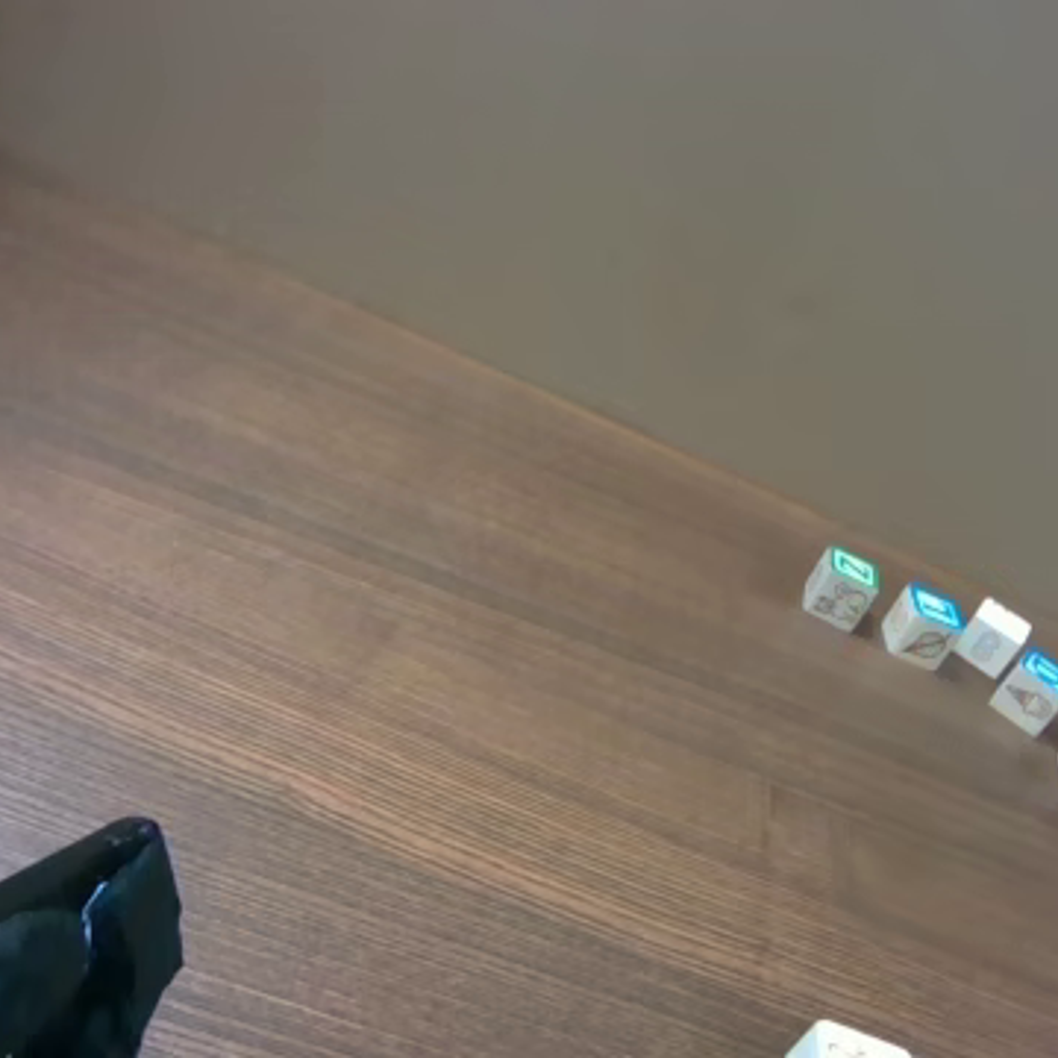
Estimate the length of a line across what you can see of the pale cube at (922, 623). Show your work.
Actual size ≈ 4.1 cm
Edges: (902, 659), (939, 595)
Apparent size = √((939 - 902)² + (659 - 595)²) = 74 px
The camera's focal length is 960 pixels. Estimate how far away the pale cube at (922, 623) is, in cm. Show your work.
Distance = focal length × actual size / apparent size = 960 × 4.1 / 74 = 53.2 cm
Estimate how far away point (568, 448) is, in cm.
57.0
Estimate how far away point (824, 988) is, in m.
0.314
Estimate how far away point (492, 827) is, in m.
0.313
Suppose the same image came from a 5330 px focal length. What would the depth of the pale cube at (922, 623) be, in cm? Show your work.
Distance = focal length × actual size / apparent size = 5330 × 4.1 / 74 = 295.3 cm
